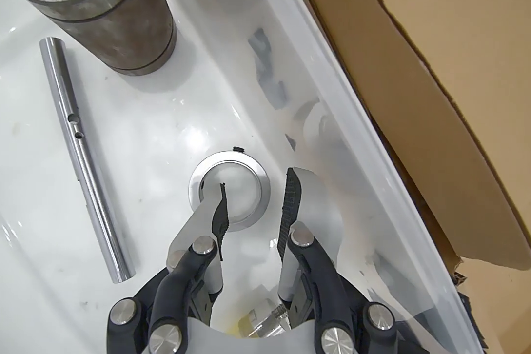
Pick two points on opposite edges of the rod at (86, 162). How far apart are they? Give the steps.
Real size ≈ 15.5 cm
Edges: (47, 37), (123, 281)
Size in pixels = sqrt((123 - 47)^2 + (281 - 37)^2) = 256 px
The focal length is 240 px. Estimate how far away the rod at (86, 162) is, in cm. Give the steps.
Depth = focal length * real size / size in pixels = 240 * 15.5 / 256 = 14.5 cm
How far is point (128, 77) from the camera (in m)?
0.15
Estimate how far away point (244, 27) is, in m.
0.09
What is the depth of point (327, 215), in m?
0.10
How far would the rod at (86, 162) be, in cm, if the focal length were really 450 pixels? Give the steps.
Depth = focal length * real size / size in pixels = 450 * 15.5 / 256 = 27.2 cm
